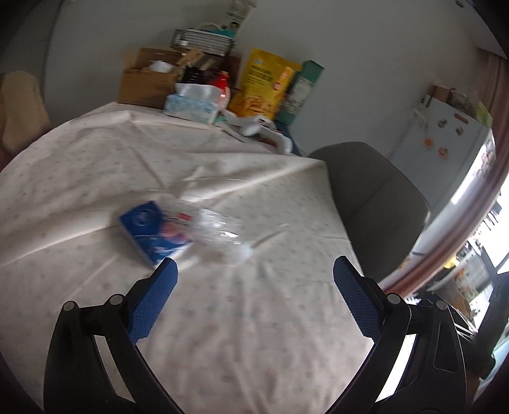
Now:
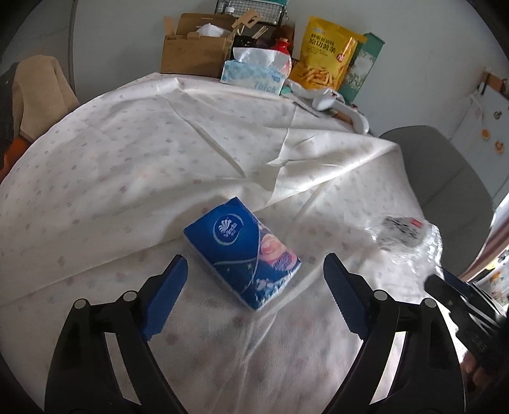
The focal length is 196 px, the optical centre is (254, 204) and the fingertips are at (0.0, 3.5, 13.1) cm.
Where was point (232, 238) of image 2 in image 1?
[146, 222]
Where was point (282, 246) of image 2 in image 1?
[178, 230]
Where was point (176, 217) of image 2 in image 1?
[115, 211]
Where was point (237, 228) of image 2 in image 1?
[150, 217]
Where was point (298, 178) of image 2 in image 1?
[203, 190]
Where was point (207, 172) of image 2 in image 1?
[139, 185]
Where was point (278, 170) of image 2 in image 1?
[189, 184]
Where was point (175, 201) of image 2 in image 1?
[116, 202]
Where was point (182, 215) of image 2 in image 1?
[119, 210]
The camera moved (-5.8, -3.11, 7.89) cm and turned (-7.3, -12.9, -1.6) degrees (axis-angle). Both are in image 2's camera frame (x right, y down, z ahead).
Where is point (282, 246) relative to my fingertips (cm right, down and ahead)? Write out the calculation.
In image 1: (178, 230)
Lens distortion: too large to triangulate
Depth by eye: about 14.0 cm
Right of the camera = (x - centre x) * depth / focal length = (282 - 254) * 14.0 / 196 = 2.0 cm
Down from the camera = (y - centre y) * depth / focal length = (246 - 204) * 14.0 / 196 = 3.0 cm
From the fingertips = (right, down, depth) - fingertips = (2.0, 3.0, 14.0) - (0.0, 3.5, 13.1) = (2.0, -0.5, 0.9) cm
Would the fingertips close on that exact spot? maybe
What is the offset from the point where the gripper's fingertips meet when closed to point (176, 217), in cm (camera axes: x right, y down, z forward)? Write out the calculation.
In image 1: (115, 211)
Lens distortion: large, but it mostly cancels out here
Corrected for the turn = (115, 211) rotated by (7.3, 12.9, 1.6) degrees = (173, 184)
Parallax in y = 184 - 217 = -33 px
Pixels from centre = 184 - 204 = -20 px
Depth = (focal length * move down - pixels from centre * move ahead) / parallax = (196 * (-3.11) - (-20) * 7.89) / (-33) = (-609.56 - (-157.8)) / (-33) = -451.76 / (-33) = 13.7 cm
Right of the camera: about -5.7 cm
Down from the camera: about 1.0 cm
From the fingertips = (right, down, depth) - fingertips = (-5.7, 1.0, 13.7) - (0.0, 3.5, 13.1) = (-5.7, -2.5, 0.6) cm
Would the fingertips close on that exact spot? no
